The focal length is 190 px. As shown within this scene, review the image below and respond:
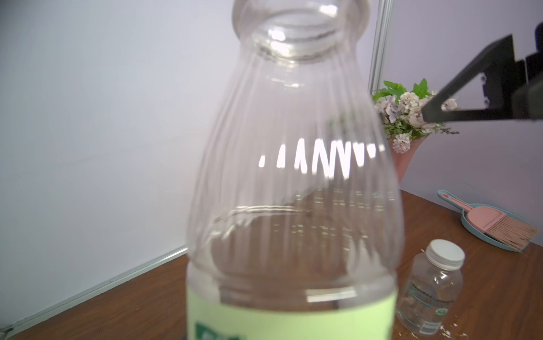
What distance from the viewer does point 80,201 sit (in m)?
0.398

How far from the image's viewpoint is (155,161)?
0.439 metres

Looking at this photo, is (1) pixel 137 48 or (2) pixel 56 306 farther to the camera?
(2) pixel 56 306

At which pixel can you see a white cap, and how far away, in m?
(445, 255), 0.266 m

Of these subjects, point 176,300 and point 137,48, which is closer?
point 137,48

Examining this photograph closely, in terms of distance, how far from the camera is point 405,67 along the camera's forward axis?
60.8 centimetres

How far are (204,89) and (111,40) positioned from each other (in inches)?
6.43

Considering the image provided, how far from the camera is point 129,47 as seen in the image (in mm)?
344

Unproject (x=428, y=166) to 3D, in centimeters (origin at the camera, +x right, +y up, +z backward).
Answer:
(50.5, 5.8, -61.3)

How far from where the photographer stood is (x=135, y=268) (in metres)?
0.502

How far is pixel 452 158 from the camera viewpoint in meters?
0.560

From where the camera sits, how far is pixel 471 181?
543 millimetres

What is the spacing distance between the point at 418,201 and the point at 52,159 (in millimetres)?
930

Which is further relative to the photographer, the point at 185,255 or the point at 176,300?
the point at 185,255

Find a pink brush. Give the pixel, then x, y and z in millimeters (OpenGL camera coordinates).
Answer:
(493, 227), at (559, -96, -478)

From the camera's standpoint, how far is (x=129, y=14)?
32.9 centimetres

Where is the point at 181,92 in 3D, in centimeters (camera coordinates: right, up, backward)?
(-19.6, 18.6, -41.1)

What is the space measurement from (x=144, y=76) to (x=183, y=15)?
13.1 centimetres

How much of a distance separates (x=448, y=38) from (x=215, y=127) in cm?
66.4
